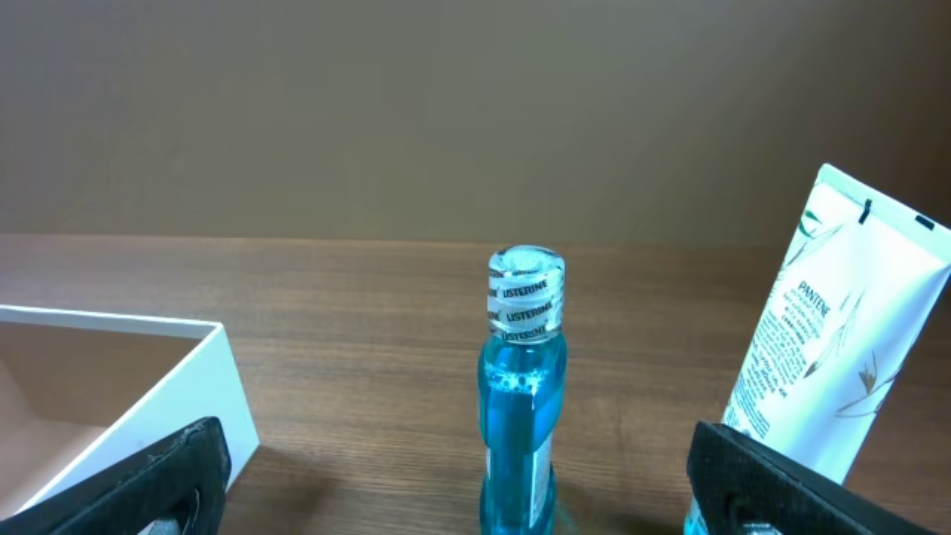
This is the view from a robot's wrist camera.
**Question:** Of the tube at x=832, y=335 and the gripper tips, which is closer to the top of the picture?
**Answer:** the tube at x=832, y=335

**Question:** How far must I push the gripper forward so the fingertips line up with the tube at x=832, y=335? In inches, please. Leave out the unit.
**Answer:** 2.6

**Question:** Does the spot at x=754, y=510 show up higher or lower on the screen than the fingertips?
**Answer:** lower

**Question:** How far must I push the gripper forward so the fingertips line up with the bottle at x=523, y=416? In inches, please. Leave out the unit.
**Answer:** 3.2

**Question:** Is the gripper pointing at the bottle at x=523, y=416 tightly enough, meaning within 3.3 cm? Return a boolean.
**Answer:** false

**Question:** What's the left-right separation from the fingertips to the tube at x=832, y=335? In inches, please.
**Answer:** right by 4.8

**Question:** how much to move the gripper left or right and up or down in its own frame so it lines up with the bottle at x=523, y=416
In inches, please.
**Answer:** right by 0.8, down by 2.6

